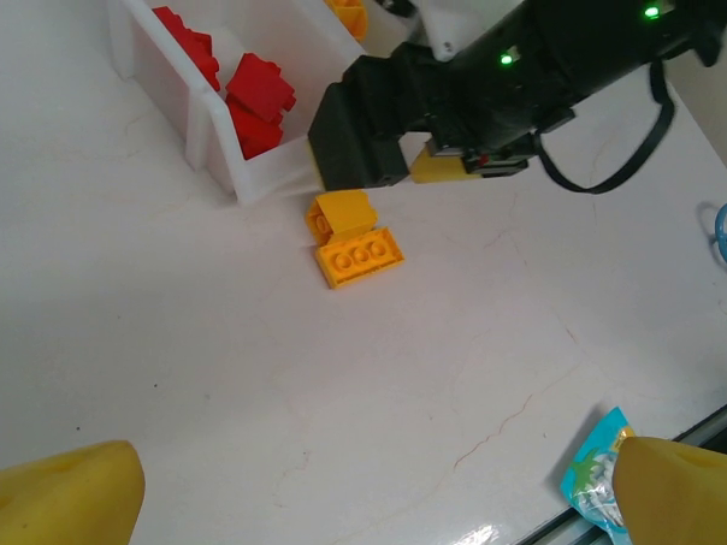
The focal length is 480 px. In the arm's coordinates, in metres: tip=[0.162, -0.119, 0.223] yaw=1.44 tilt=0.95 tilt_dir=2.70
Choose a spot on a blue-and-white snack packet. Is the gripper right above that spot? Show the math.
Blue-and-white snack packet: at (593, 480)
Where the gripper would land: (233, 496)
Gap right in the image ≈ 0.265 m
Gap up in the image ≈ 0.011 m
Image right, in the arm's axes = (cos(yaw), sin(yaw)) = (cos(1.44), sin(1.44)) = (0.130, 0.991)
Image up, in the arm's axes = (-sin(yaw), cos(yaw)) = (-0.991, 0.130)
Move = gap right * image right + gap up * image up = 0.265 * (0.130, 0.991) + 0.011 * (-0.991, 0.130) = (0.024, 0.264) m
Target = tip + move = (0.162, -0.119) + (0.024, 0.264) = (0.186, 0.145) m
Distance to move = sqrt(0.024^2 + 0.264^2) = 0.265 m
Lined up (within 0.02 m)? 0.265 >= 0.02, so no
